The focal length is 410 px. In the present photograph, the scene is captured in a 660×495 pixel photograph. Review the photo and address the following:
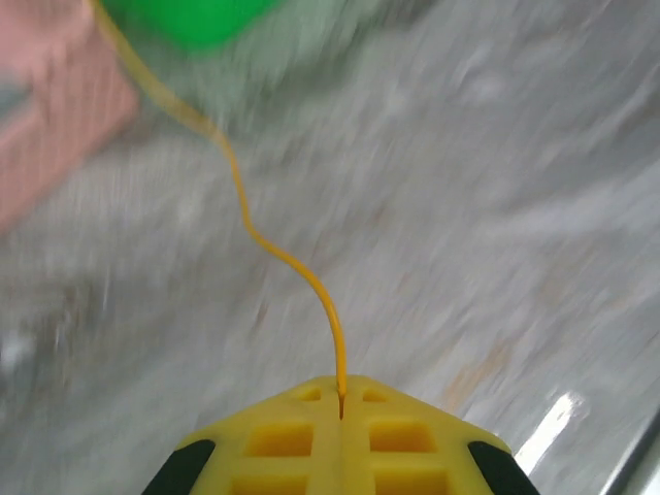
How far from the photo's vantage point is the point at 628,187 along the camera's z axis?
268 millimetres

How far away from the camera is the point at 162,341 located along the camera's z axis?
241 millimetres

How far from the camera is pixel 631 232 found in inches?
10.10

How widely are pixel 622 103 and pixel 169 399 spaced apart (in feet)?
1.200

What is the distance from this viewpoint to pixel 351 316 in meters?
0.243

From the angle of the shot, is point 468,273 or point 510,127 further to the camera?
point 510,127

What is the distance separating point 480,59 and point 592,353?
22.6 centimetres

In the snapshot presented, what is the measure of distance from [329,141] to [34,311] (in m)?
0.221

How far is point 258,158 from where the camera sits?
0.939 ft

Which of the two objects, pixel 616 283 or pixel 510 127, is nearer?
pixel 616 283

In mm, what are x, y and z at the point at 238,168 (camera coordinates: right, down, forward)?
(-67, -56, 284)

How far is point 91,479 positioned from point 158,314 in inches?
3.65

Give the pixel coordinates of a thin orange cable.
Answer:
[244, 211]

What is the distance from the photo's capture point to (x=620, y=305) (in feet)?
0.786

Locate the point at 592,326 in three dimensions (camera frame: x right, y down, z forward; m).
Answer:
(0.152, 0.046, 0.236)

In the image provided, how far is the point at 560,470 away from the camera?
8.25 inches

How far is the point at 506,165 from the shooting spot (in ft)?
0.911

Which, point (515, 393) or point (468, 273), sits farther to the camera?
point (468, 273)
